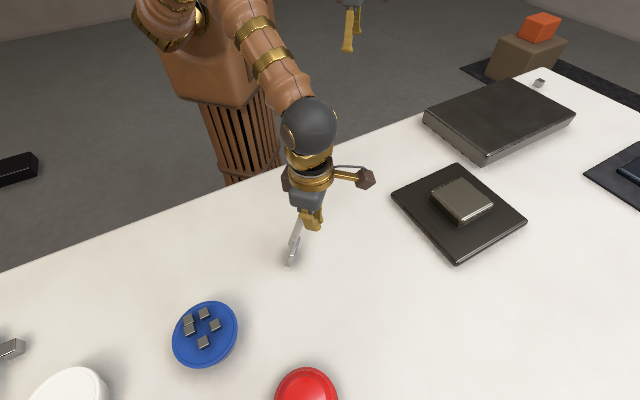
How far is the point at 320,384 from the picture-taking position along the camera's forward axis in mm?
471

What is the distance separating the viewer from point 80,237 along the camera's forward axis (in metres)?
1.715

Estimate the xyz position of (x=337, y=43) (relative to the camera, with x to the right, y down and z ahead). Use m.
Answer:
(0.194, -1.736, 3.263)

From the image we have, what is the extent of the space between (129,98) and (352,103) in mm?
1981

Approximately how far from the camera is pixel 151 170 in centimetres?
205.3

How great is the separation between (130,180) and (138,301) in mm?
1686

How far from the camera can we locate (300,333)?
57.3cm

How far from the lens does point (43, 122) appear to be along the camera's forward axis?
7.918 ft

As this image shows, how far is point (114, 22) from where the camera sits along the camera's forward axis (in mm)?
3701

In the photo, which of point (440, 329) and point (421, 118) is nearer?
point (440, 329)

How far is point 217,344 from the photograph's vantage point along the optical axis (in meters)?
0.517

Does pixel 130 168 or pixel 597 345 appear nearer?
pixel 597 345

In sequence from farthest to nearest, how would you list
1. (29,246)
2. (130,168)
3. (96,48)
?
(96,48)
(130,168)
(29,246)

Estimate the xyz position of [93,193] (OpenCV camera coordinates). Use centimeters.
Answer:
(-148.3, -4.3, 192.6)

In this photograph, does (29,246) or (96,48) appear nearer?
(29,246)

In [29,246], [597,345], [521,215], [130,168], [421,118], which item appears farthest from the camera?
[130,168]

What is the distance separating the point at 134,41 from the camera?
335.1cm

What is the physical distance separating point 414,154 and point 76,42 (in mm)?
4263

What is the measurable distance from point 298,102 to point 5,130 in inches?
126.97

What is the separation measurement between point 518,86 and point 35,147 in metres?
3.077

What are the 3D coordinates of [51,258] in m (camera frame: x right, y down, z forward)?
(-0.621, 0.135, 0.681)

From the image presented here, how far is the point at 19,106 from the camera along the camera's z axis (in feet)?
8.404

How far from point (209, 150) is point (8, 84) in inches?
92.28
